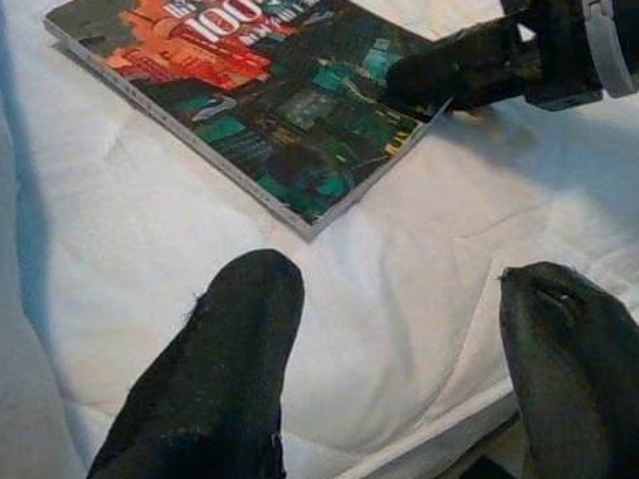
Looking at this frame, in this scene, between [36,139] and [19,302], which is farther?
[36,139]

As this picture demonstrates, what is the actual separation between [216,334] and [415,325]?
7.08 inches

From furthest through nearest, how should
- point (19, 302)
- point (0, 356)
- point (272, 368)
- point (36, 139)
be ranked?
point (36, 139) → point (19, 302) → point (0, 356) → point (272, 368)

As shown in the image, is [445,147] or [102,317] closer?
[102,317]

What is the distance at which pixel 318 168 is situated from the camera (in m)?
0.260

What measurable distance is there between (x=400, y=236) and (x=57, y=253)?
0.144m

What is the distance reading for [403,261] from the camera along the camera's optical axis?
0.813 feet

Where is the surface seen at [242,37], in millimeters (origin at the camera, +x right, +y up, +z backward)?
(-42, 110, -305)

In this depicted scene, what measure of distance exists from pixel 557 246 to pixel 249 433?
237 millimetres

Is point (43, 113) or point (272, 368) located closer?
point (272, 368)

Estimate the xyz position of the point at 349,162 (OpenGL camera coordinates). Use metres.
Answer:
(0.014, 0.036, -0.264)

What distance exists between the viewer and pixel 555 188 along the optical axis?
0.897ft

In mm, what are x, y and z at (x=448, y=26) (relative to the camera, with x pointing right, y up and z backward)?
(77, 126, -326)

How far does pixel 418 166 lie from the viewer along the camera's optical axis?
0.267 metres

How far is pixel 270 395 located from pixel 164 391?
16 mm

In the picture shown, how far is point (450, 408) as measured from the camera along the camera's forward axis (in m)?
0.249

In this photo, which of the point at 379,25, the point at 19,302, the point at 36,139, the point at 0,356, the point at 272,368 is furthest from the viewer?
the point at 379,25

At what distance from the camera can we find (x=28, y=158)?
254 mm

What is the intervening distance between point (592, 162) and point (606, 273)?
58 millimetres

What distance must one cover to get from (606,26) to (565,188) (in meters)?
0.088

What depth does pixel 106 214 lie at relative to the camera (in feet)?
0.787

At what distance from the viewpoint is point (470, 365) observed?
0.251 meters

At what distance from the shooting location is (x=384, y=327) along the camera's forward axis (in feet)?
0.783
